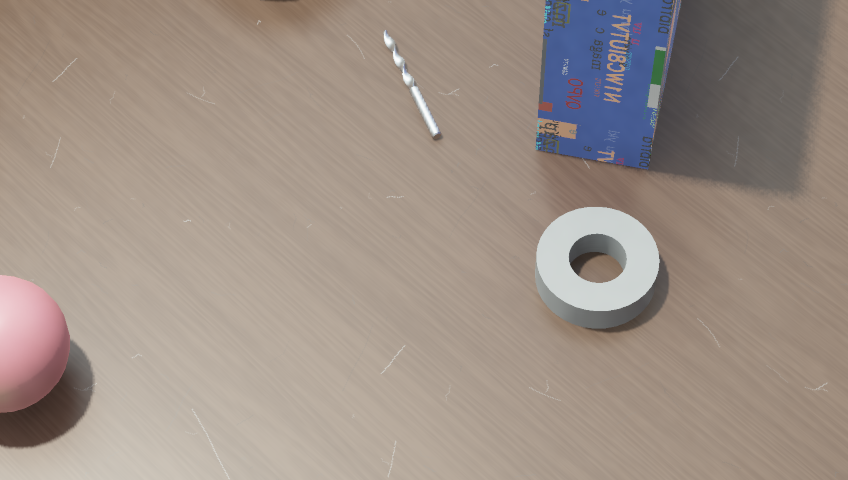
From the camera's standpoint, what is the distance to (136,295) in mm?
1163

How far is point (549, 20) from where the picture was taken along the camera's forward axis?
3.643 ft

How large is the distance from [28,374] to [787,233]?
1.407 ft

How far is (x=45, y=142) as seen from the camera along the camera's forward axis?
3.999ft

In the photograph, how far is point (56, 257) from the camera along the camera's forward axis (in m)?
1.18

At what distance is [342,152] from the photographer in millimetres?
1214

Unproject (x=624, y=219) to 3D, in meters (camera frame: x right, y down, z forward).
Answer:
(0.112, -0.011, 1.165)

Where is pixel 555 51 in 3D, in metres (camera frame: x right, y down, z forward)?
(0.071, -0.102, 1.132)

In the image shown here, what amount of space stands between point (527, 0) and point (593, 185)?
0.459ft

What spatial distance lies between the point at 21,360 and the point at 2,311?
0.03 metres

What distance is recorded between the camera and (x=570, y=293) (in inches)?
44.86

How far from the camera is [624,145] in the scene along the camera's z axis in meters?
1.19

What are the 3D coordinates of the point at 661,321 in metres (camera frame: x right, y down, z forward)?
(0.131, 0.045, 1.152)

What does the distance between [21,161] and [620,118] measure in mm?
347

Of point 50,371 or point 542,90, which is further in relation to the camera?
point 542,90

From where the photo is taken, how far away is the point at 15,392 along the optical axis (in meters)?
1.08

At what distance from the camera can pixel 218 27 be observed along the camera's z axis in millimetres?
1263

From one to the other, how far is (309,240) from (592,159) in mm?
171

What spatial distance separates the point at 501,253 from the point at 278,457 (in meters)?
0.17

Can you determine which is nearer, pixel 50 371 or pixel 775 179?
pixel 50 371
